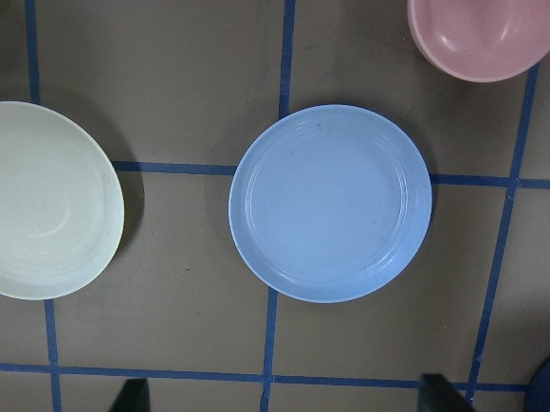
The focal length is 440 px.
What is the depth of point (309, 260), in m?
0.468
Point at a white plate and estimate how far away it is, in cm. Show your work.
Location: (24, 199)
Edges: (33, 104), (33, 299)
Apparent span = 299 - 104 = 195 px
Physical span ≈ 20.0 cm
Distance = focal length · physical span / apparent span = 440 · 20.0 / 195 = 45.1 cm
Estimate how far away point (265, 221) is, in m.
0.454
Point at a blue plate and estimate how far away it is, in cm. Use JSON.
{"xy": [331, 203], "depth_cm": 45.3}
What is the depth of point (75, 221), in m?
0.458
